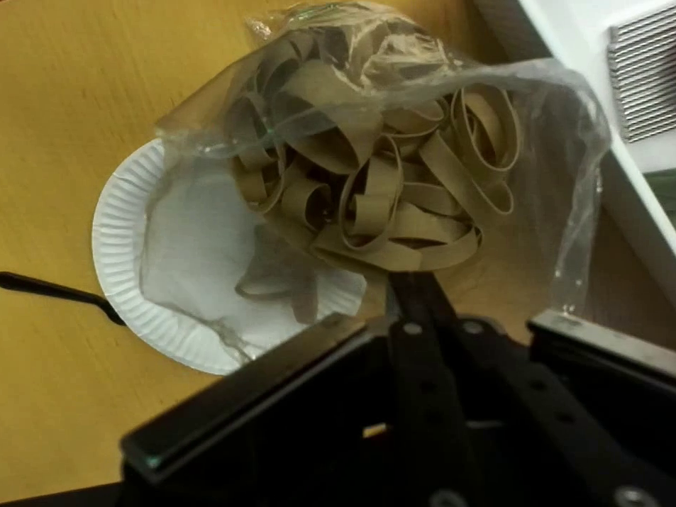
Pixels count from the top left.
- What's the camera's distance to the spot at pixel (604, 68) in cm? Leave out the unit.
= 34.9
- the depth at the spot at pixel (200, 292) in cm? Leave out the unit.
= 45.5
- Give the depth of the spot at pixel (582, 337) relative to the camera. I need it in cm. Leave out the unit.
= 12.1
- Which is farther out, the spot at pixel (44, 69) or the spot at pixel (362, 133)?
= spot at pixel (44, 69)
- What is the Euclidean distance between the spot at pixel (121, 118) and the spot at pixel (604, 68) in cm? Leave out the unit.
= 34.3
- Compare the depth of the spot at pixel (143, 378) and the spot at pixel (121, 118); which is closer to the camera?
= spot at pixel (121, 118)
- How distant is the spot at pixel (143, 378) from the spot at pixel (44, 69) in cm? Leave out the unit.
= 28.7
